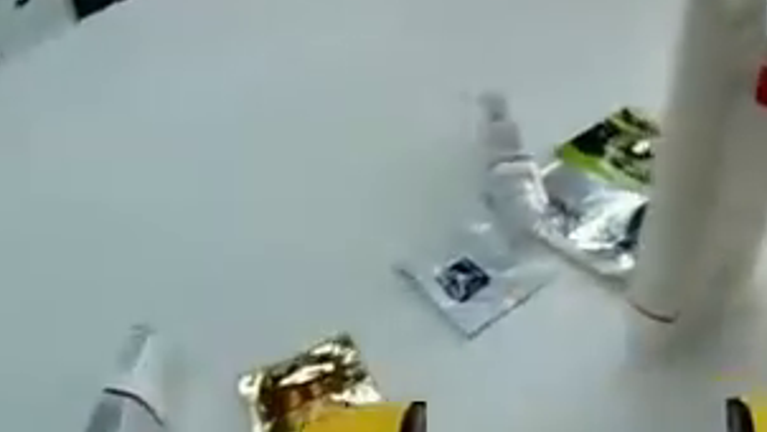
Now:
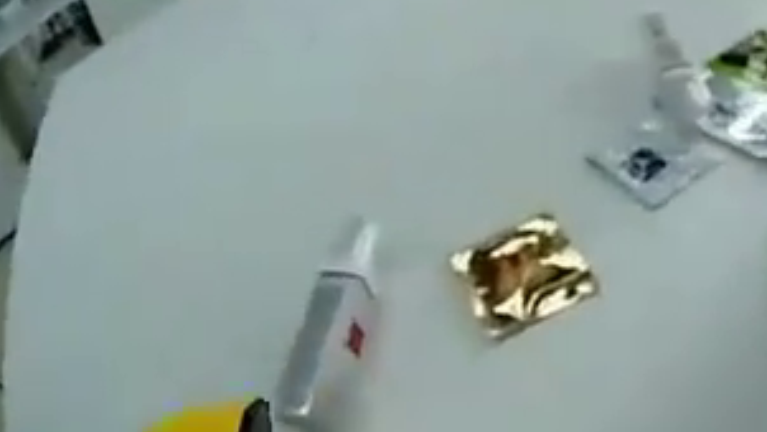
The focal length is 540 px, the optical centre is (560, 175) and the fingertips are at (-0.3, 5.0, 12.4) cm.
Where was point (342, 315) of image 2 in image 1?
out of view
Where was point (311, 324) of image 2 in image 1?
out of view
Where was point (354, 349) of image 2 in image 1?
out of view
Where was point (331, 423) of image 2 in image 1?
out of view
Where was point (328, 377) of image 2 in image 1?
out of view
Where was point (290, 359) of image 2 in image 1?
out of view
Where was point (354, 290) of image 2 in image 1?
[133, 414]
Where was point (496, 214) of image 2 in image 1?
[293, 332]
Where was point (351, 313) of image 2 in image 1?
out of view
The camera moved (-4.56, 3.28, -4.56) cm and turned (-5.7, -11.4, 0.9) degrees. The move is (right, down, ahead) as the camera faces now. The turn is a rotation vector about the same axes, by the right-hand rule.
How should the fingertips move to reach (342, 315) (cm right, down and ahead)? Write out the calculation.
In image 1: out of view, so can't triangulate
Depth ≈ 24.2 cm
Right of the camera ≈ -10.7 cm
Down from the camera ≈ 6.9 cm
Offset = (right, down, depth) - fingertips = (-10.7, 6.9, 24.2) - (-0.3, 5.0, 12.4) = (-10.4, 1.9, 11.8) cm
Between the fingers? no
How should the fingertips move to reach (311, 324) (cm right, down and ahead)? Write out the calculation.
In image 1: out of view, so can't triangulate
Depth ≈ 23.6 cm
Right of the camera ≈ -12.2 cm
Down from the camera ≈ 7.3 cm
Offset = (right, down, depth) - fingertips = (-12.2, 7.3, 23.6) - (-0.3, 5.0, 12.4) = (-11.9, 2.3, 11.2) cm
Between the fingers? no
